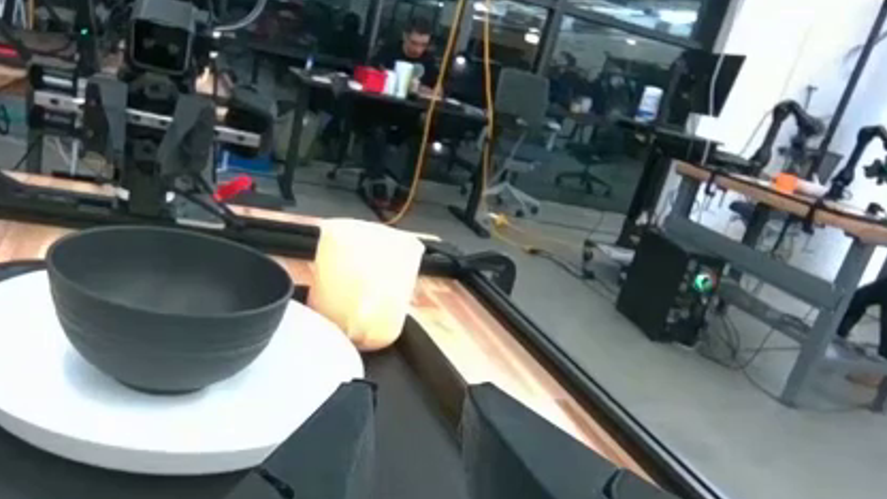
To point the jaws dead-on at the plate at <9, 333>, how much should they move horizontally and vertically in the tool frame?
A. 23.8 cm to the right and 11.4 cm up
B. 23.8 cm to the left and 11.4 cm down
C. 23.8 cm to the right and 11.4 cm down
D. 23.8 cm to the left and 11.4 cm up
B. 23.8 cm to the left and 11.4 cm down
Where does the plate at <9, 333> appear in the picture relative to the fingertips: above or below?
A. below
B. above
B. above
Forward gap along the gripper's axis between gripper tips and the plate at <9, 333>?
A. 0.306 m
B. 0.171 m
A. 0.306 m
